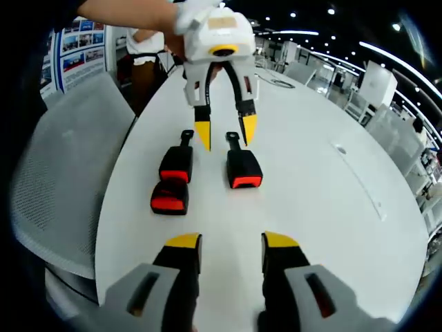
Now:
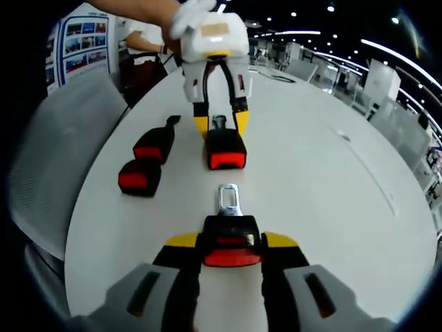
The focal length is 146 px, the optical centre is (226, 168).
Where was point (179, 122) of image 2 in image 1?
[192, 138]
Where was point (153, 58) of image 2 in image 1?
[153, 58]
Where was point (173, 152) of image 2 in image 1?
[194, 171]
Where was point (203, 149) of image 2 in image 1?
[224, 171]
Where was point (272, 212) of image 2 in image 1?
[283, 224]
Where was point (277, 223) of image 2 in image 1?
[287, 232]
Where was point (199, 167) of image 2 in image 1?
[222, 187]
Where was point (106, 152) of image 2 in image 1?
[121, 167]
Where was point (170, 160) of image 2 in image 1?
[194, 179]
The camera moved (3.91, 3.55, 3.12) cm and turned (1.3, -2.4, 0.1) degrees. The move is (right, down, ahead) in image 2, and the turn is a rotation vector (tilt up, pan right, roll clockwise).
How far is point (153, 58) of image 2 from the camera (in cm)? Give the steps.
Match in image 1: (153, 58)
Lens distortion: too large to triangulate
Depth ≈ 77.3 cm
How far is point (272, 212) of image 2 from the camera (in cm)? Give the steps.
Match in image 1: (283, 224)
Lens distortion: too large to triangulate
Depth ≈ 15.3 cm
